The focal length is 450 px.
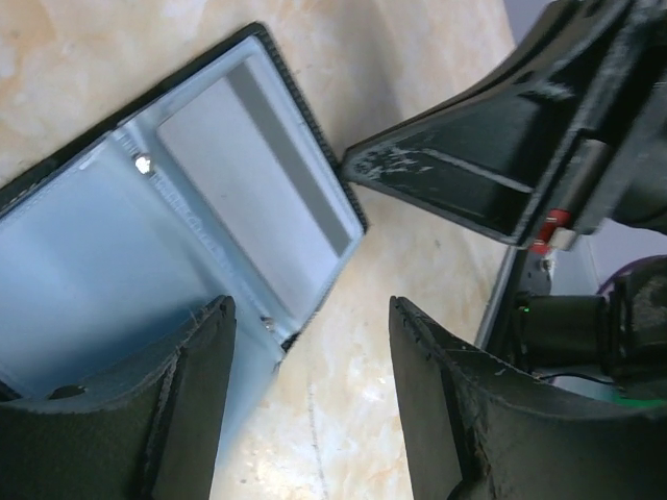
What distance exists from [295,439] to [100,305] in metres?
0.101

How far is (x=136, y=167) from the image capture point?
0.415 ft

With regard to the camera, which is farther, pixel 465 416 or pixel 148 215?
pixel 148 215

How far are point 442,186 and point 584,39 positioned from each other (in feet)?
0.243

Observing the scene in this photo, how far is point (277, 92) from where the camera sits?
0.173m

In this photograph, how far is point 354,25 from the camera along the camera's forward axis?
0.235 meters

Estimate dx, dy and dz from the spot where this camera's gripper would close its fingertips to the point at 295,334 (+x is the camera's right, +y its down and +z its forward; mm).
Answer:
(-7, 15, 30)

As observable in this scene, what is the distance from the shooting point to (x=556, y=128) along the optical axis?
0.603 ft

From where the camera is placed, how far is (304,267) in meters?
0.177

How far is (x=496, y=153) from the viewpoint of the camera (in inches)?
7.63

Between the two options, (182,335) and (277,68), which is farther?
(277,68)

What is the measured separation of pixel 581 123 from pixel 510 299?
0.707 ft

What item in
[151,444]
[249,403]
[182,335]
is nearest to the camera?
[151,444]

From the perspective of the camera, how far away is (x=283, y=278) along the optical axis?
168 mm

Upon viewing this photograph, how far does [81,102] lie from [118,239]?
4.0 cm

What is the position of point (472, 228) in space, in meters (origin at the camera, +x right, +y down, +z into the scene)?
(0.061, -0.009, 0.201)

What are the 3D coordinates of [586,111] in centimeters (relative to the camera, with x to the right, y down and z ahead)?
(9.6, -5.3, 17.6)

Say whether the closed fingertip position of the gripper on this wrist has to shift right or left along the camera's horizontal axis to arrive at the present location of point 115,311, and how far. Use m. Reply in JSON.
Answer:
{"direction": "left", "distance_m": 0.051}

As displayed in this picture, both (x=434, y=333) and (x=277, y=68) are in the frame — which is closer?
(x=434, y=333)

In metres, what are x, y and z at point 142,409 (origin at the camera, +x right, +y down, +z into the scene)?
(-0.030, 0.025, 0.069)

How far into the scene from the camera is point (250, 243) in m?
0.158

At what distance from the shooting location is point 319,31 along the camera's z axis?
0.691 feet

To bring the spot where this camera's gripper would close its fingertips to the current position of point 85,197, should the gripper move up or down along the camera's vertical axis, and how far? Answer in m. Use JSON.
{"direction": "up", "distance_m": 0.033}

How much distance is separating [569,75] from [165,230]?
0.524ft

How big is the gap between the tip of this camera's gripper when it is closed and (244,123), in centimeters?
6.9

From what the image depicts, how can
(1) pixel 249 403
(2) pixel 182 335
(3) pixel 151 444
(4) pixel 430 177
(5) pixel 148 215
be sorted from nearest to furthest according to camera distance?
(3) pixel 151 444, (2) pixel 182 335, (5) pixel 148 215, (1) pixel 249 403, (4) pixel 430 177

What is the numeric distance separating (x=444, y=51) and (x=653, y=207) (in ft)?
0.612
